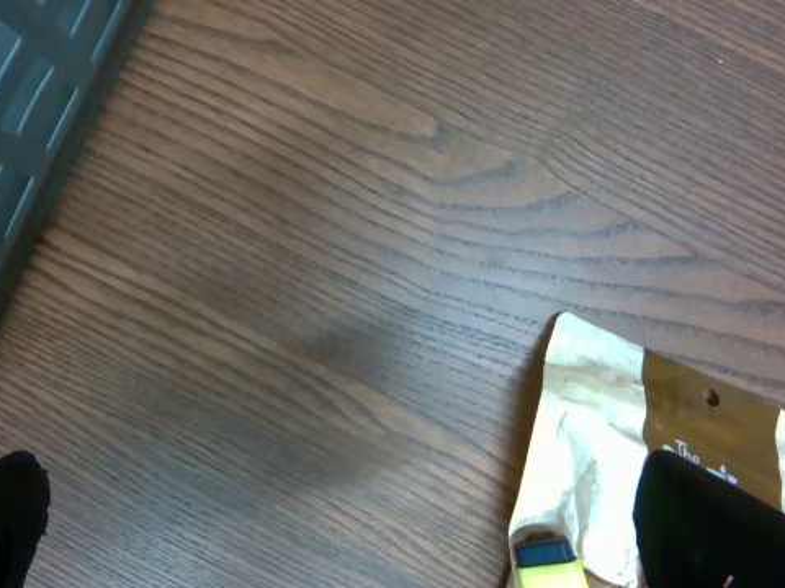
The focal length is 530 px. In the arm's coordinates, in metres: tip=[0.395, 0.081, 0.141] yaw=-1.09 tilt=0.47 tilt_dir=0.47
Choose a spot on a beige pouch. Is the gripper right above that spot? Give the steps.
Beige pouch: at (640, 441)
Where the gripper would land: (326, 374)
Offset right in the picture ≈ 0.132 m
Offset up in the picture ≈ -0.025 m
Picture right, in the arm's axes = (cos(yaw), sin(yaw)) = (cos(-1.09), sin(-1.09)) = (0.462, -0.887)
Picture up, in the arm's axes = (-sin(yaw), cos(yaw)) = (0.887, 0.462)
Move = offset right × picture right + offset up × picture up = 0.132 × (0.462, -0.887) + (-0.025) × (0.887, 0.462) = (0.039, -0.129) m
Target = tip + move = (0.395, 0.081) + (0.039, -0.129) = (0.434, -0.048) m
Distance to move = √(0.039² + (-0.129)²) = 0.135 m
Lined up (within 0.02 m)? 0.135 ≥ 0.02, so no
